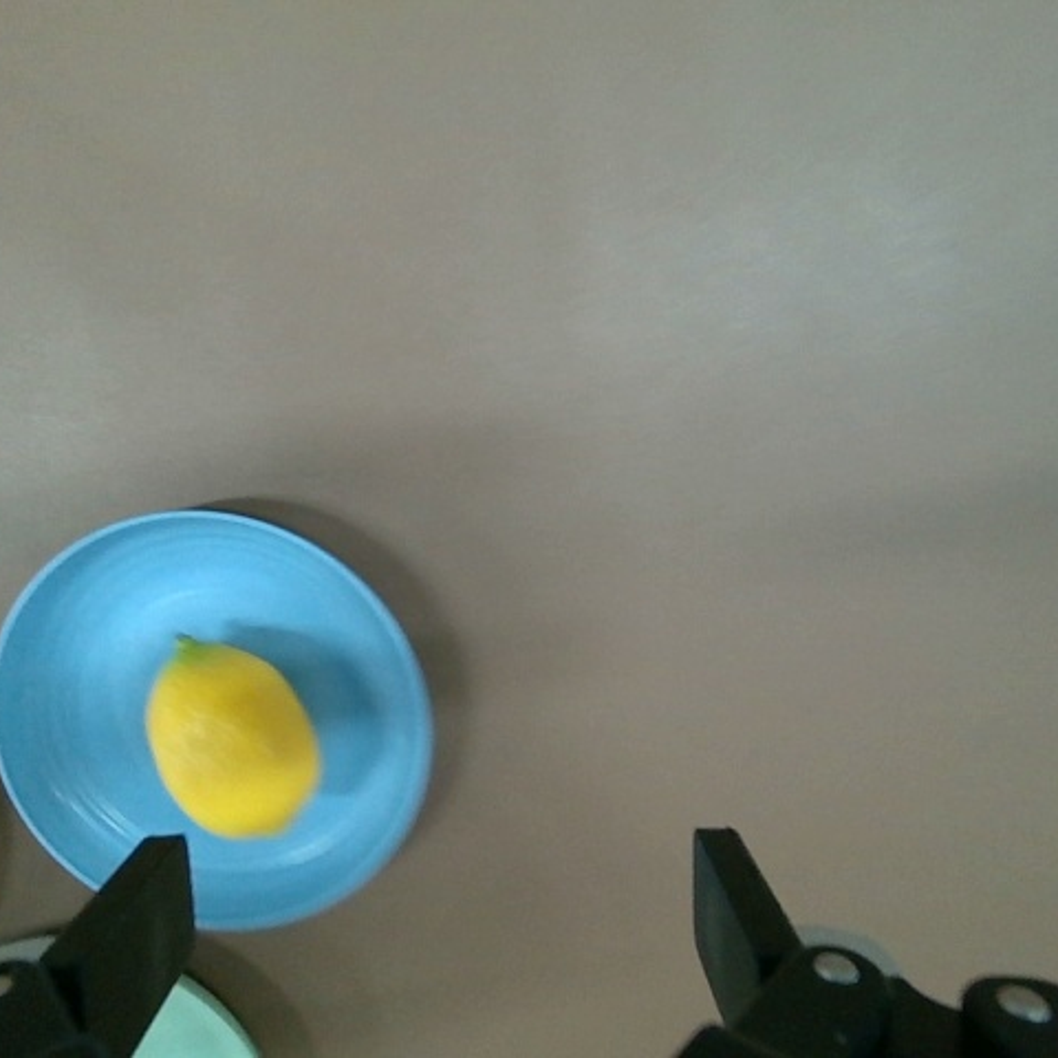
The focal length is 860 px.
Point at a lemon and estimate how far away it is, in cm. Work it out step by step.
Pixel: (234, 743)
Opposite edges: (148, 701), (315, 785)
Apparent size = sqrt((315 - 148)**2 + (785 - 701)**2) = 187 px
Actual size ~ 7.7 cm
Depth = focal length * actual size / apparent size = 860 * 7.7 / 187 = 35.4 cm
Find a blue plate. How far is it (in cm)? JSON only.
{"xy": [91, 629], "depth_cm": 38.3}
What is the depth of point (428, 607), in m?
0.39
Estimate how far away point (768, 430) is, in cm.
37.1
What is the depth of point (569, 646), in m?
0.39
